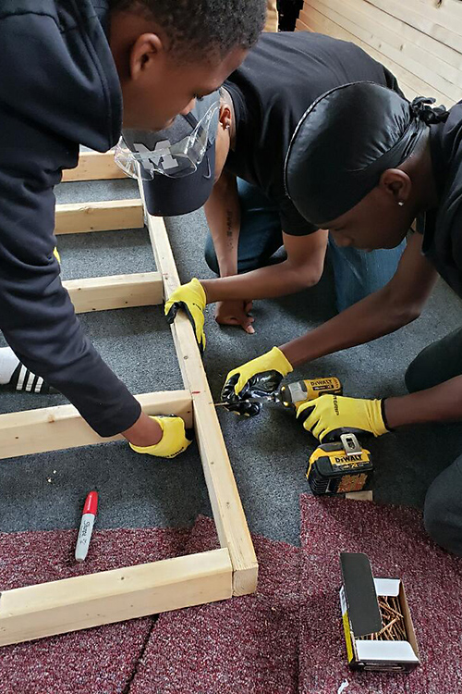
(1) Given the cardboard screw box and the red marker, return the one farther from the camera. Answer in a sentence.
Solution: Seen from the camera, of the cardboard screw box and the red marker the further one is the red marker.
(2) What depth does the camera see the yellow work glove at column 342, row 416 at in centimetres? Answer in a sentence.
Solution: Measured from the camera, the yellow work glove at column 342, row 416 is 118 centimeters away.
(3) Would the spot at pixel column 27, row 142 be more than 35 centimeters from the camera in this shot? Yes or no?
Solution: Yes
(4) At what distance from the camera does the black baseball cap appear in centimetres? Answer in a sentence.
Solution: The distance between the lens and the black baseball cap is 104 centimeters.
(5) Camera-to-dewalt battery pack range in centimetres? Answer in a sentence.
Solution: Relative to the camera, the dewalt battery pack sits at a depth of 108 centimeters.
(6) Please determine how far apart the cordless drill at column 334, row 448 and the spot at pixel column 349, row 484 are. Give it in centimetres. Answer in a sentence.
Solution: The distance separating the cordless drill at column 334, row 448 and the spot at pixel column 349, row 484 is roughly 6 centimeters.
(7) Tell me the distance from the viewpoint to the cordless drill at column 334, row 448. Give it in centimetres. Answer in a sentence.
Solution: From where the picture was taken, the cordless drill at column 334, row 448 is about 111 centimeters away.
(8) So how far is the spot at pixel column 27, row 142 from the cardboard screw box at column 370, row 619 in centimetres? Answer in a sentence.
Solution: The distance of the spot at pixel column 27, row 142 from the cardboard screw box at column 370, row 619 is about 74 centimeters.
